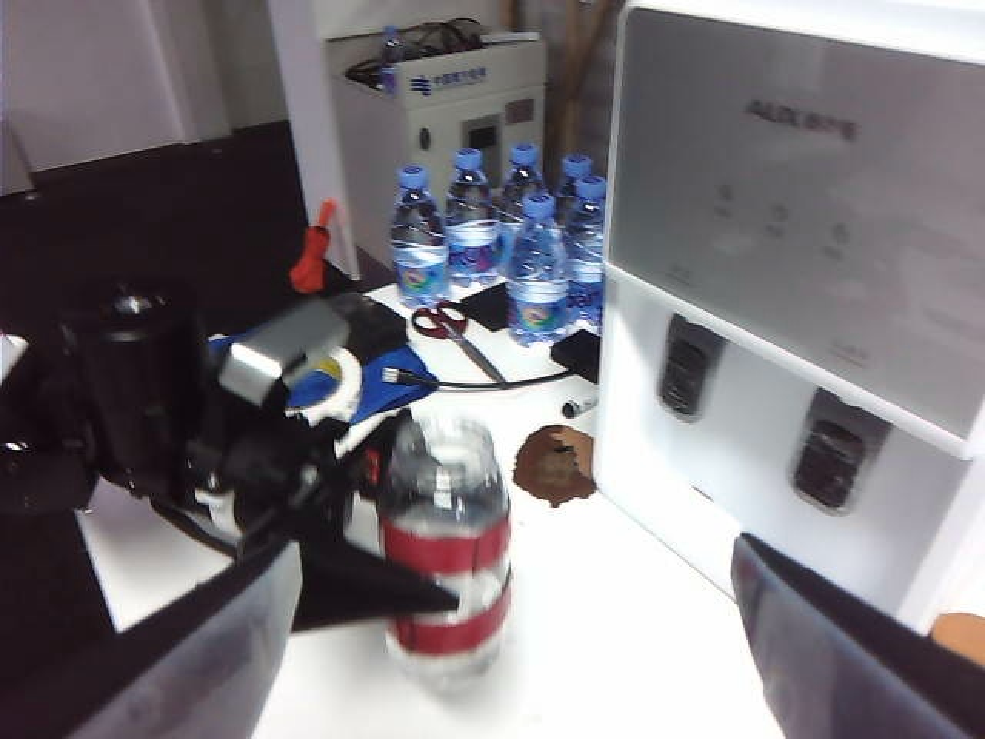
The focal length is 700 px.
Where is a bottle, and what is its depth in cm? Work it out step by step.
Location: (539, 260)
Edges: (537, 194), (537, 341)
Size in pixels = 341 - 194 = 147 px
True size: about 15.9 cm
Distance from the camera = focal length * true size / size in pixels = 700 * 15.9 / 147 = 75.7 cm
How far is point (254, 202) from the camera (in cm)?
315.8
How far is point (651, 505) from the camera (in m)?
0.564
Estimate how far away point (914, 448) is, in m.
0.360
